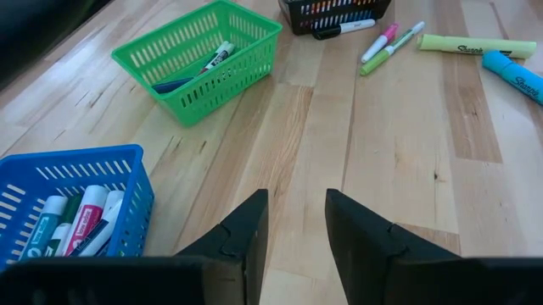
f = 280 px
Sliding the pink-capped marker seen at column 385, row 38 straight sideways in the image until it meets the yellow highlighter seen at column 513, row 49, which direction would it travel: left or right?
right
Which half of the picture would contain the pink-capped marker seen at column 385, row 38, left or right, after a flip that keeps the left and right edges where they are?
right
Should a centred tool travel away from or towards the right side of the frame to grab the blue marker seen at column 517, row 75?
towards
